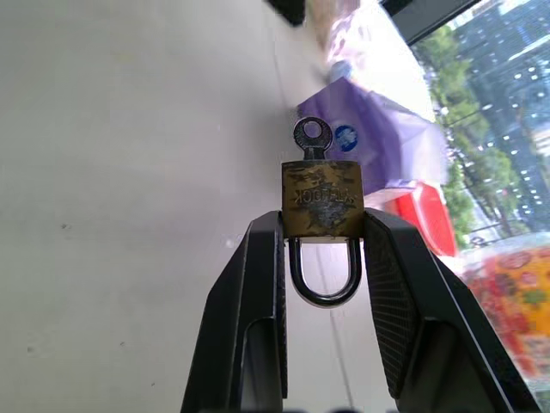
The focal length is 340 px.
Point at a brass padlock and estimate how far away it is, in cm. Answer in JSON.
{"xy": [323, 206], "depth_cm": 9.6}
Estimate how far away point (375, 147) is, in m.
0.277
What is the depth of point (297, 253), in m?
0.097
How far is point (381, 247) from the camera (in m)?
0.079
